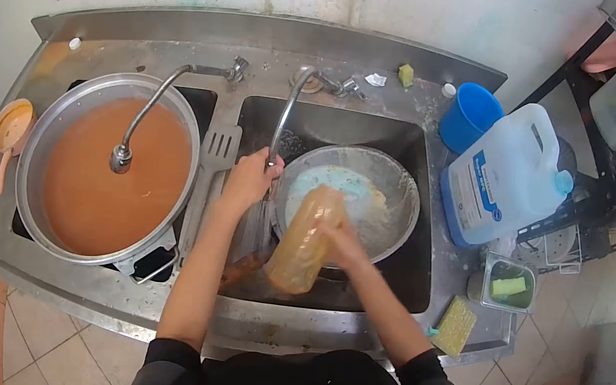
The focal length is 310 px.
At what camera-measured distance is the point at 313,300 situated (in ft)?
2.87

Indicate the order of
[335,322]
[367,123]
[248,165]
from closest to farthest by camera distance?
[248,165] → [335,322] → [367,123]

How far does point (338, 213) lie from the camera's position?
1.867 ft

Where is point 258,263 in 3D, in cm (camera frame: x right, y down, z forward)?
(-10.1, 14.9, 62.1)

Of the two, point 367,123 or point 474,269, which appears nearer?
point 474,269

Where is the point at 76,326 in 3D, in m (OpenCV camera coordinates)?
(-1.092, 0.682, 1.057)

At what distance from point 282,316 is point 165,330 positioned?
0.784 feet

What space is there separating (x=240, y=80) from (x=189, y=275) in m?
0.50

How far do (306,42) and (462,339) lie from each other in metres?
0.80

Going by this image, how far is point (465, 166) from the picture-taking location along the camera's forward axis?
0.56 metres

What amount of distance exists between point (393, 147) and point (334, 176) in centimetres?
19.4

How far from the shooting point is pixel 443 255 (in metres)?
0.61

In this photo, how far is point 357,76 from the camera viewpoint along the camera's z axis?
743 millimetres

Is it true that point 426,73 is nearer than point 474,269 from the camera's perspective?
No

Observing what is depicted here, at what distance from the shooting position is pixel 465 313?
1.792 feet

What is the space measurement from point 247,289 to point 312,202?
36.3 centimetres

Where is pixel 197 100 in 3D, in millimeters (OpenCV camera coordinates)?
(-256, -215, 658)

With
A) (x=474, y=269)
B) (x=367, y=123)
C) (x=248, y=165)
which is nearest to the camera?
(x=248, y=165)

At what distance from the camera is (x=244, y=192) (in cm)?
44.4

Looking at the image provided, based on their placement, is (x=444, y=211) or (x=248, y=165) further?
(x=444, y=211)

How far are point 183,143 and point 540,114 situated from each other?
0.81m

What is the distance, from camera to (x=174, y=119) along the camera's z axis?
2.361 ft

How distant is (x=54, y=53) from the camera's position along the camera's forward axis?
2.041 ft
